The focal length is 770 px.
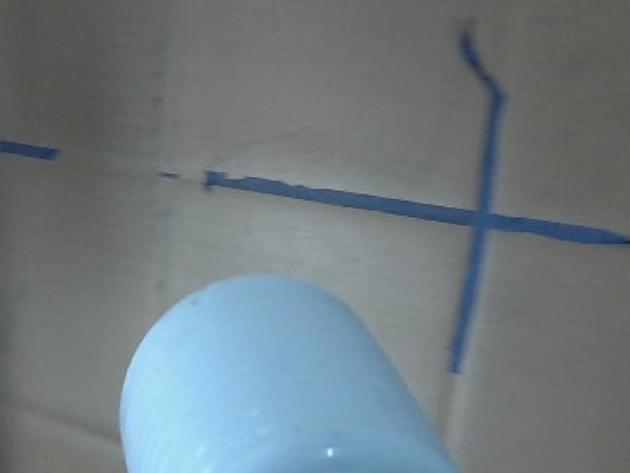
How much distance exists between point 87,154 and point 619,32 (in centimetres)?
40.4

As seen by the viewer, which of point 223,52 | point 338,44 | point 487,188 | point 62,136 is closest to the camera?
point 487,188

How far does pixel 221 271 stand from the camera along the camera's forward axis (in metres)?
0.585

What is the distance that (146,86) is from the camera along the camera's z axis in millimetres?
602

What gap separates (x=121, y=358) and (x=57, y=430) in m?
0.109

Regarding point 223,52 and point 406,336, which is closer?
point 406,336

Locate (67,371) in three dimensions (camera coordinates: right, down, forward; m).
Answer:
(-0.219, 0.120, 0.667)

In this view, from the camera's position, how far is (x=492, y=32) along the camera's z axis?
1.592ft

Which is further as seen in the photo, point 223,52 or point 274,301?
point 223,52

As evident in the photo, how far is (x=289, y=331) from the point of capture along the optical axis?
0.531 ft

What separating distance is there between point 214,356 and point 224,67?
442mm

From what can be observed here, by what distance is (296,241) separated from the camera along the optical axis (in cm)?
55.5

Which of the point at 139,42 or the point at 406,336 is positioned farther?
the point at 139,42

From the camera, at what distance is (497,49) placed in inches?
19.07

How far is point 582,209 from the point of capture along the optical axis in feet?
1.542

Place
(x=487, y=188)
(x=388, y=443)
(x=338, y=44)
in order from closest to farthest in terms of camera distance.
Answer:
1. (x=388, y=443)
2. (x=487, y=188)
3. (x=338, y=44)

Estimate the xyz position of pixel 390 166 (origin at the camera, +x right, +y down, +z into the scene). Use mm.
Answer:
(49, -46, 520)

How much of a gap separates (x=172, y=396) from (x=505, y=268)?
1.217ft

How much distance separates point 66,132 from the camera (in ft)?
2.110

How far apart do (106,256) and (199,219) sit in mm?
101

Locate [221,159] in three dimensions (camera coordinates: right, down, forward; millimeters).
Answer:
(-70, -57, 577)

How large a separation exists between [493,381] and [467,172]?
0.135 m

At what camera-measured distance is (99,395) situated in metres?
0.653
